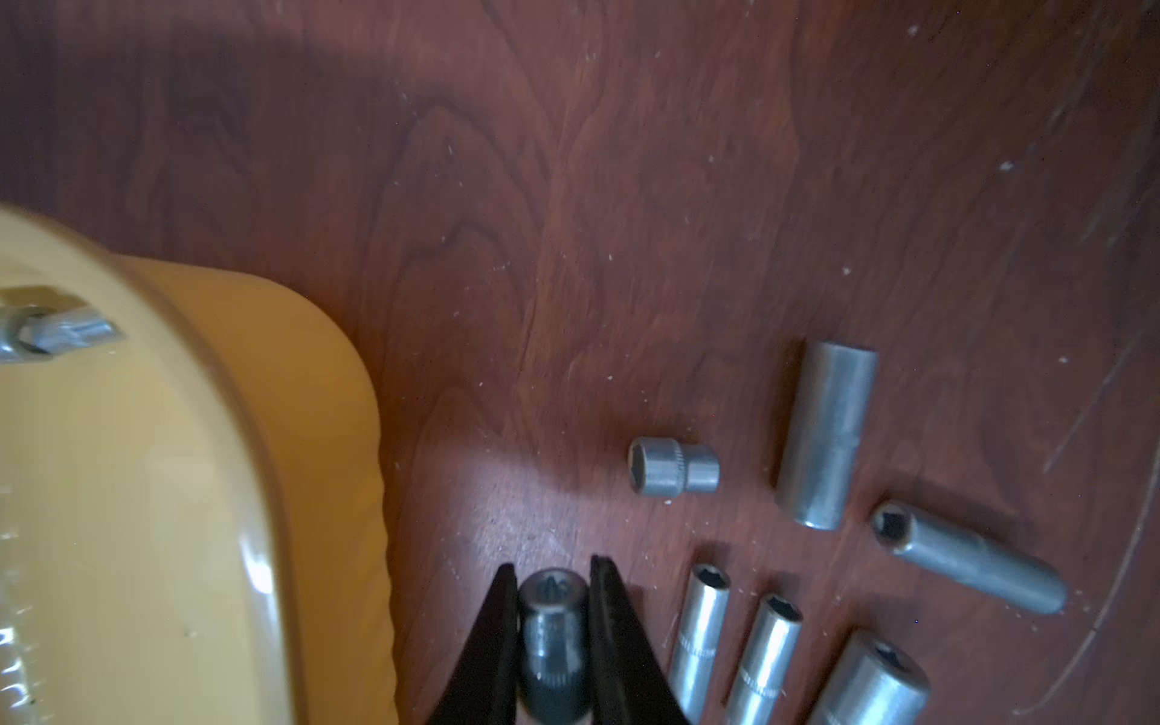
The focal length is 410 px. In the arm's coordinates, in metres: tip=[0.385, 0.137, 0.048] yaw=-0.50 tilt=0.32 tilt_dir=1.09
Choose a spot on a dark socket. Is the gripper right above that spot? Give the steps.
Dark socket: at (556, 612)
Where the gripper would land: (566, 589)
Error right in the image ≈ -0.001 m
Error up in the image ≈ 0.008 m, after correcting for the viewing angle (in raw pixels, the point is below the landing spot)
Image right, in the arm's axes = (cos(yaw), sin(yaw)) = (cos(-0.50), sin(-0.50)) = (0.878, -0.479)
Image up, in the arm's axes = (-sin(yaw), cos(yaw)) = (0.479, 0.878)
Move = error right · image right + error up · image up = -0.001 · (0.878, -0.479) + 0.008 · (0.479, 0.878) = (0.003, 0.008) m
Target = tip + move = (0.385, 0.137) + (0.003, 0.008) = (0.388, 0.145) m
Length of the move = √(0.003² + 0.008²) = 0.009 m
Lined up (within 0.02 m)? 0.009 < 0.02, so yes
